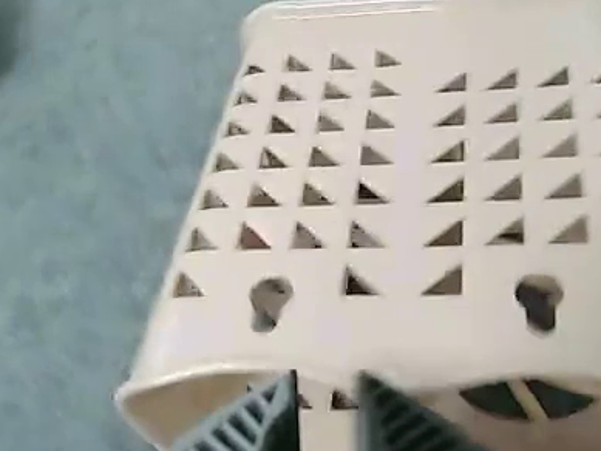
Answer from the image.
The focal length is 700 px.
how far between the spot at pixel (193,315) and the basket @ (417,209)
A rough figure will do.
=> 65 mm
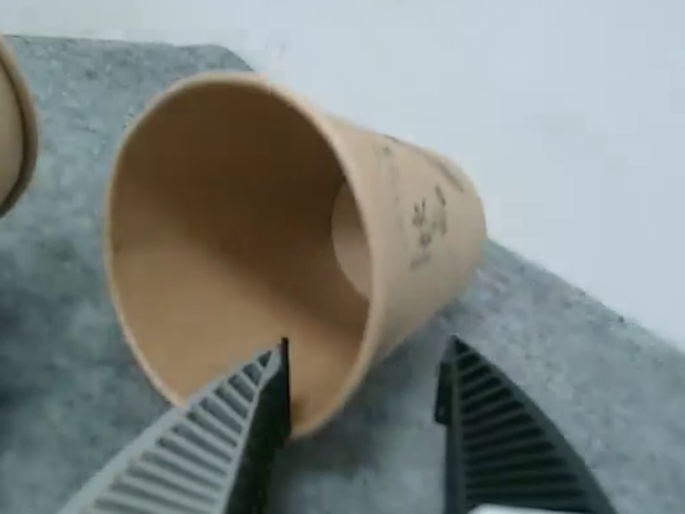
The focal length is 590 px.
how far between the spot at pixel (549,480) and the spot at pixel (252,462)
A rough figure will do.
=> 47 mm
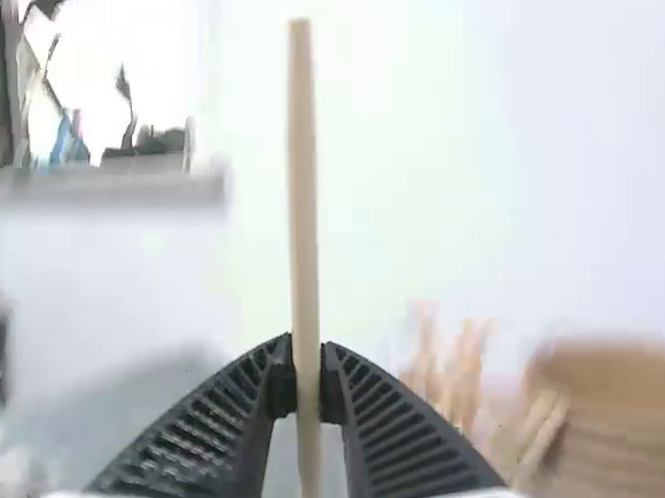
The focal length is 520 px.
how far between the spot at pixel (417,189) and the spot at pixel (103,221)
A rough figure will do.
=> 588 mm
